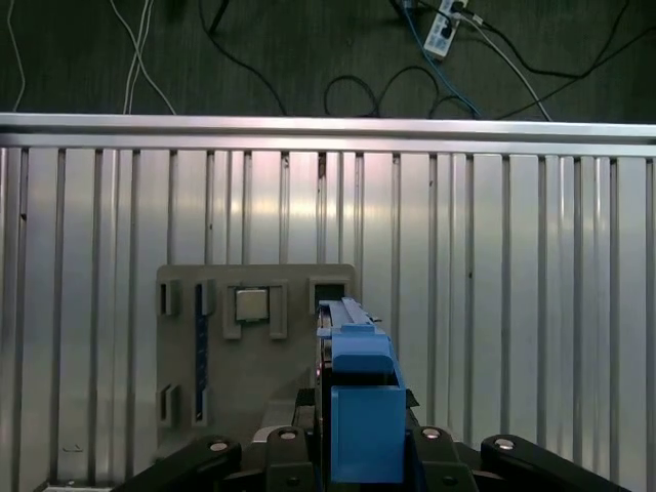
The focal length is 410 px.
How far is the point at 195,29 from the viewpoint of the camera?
4.248 feet

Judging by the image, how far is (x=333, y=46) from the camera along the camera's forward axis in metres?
1.291

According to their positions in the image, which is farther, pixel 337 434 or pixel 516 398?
pixel 516 398

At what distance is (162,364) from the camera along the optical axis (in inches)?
16.60

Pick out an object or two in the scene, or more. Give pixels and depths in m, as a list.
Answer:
- slatted table [513,308]: 0.437 m
- small square chip [251,304]: 0.416 m
- thin stick [201,349]: 0.415 m

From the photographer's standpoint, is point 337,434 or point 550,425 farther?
point 550,425

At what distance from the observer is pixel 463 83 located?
1.295 metres

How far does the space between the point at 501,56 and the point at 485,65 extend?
0.061m

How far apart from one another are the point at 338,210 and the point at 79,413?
0.350 m

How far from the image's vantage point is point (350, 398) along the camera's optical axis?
0.115 metres

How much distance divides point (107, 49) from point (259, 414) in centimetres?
135.7

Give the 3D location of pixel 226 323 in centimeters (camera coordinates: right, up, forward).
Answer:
(-10.1, -7.4, 41.2)

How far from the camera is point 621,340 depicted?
0.438m

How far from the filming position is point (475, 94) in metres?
1.295

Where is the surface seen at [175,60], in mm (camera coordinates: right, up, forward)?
(-480, 608, 1293)

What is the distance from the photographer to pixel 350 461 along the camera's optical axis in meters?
0.112

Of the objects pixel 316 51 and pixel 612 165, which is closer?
pixel 612 165

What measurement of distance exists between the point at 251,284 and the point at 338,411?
31.9cm
